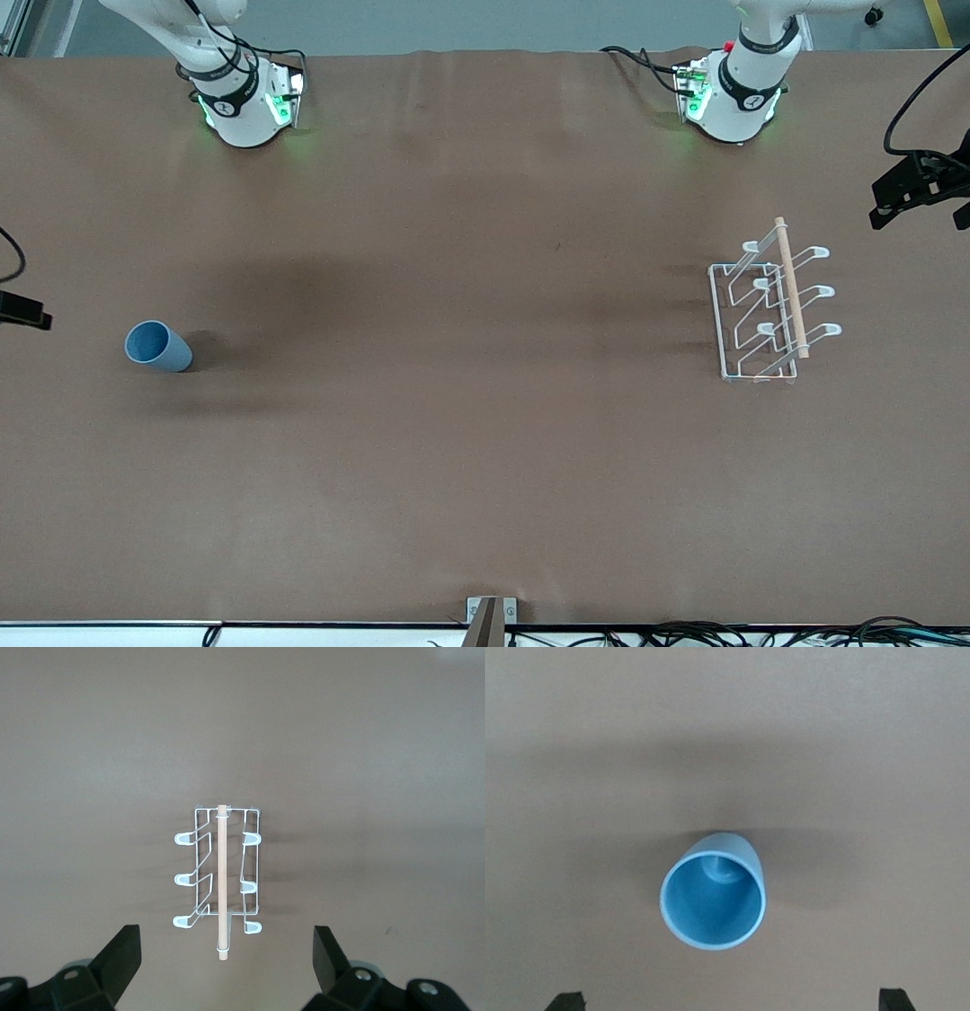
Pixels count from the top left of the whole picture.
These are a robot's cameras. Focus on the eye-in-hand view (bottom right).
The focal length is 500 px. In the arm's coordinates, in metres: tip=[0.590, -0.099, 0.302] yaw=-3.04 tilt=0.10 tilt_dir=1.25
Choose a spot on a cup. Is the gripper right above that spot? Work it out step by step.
Cup: at (715, 893)
Where the gripper would land: (764, 815)
Offset right in the image ≈ -0.046 m
Offset up in the image ≈ -0.072 m
Image right, in the arm's axes = (cos(yaw), sin(yaw)) = (cos(-3.04), sin(-3.04)) = (-0.995, -0.101)
Image up, in the arm's axes = (-sin(yaw), cos(yaw)) = (0.101, -0.995)
Move = offset right × image right + offset up × image up = -0.046 × (-0.995, -0.101) + (-0.072) × (0.101, -0.995) = (0.038, 0.076) m
New position = tip + move = (0.590, -0.099) + (0.038, 0.076) = (0.628, -0.023) m
Distance to move = √(0.038² + 0.076²) = 0.085 m
Lined up (within 0.02 m)? 0.085 ≥ 0.02, so no
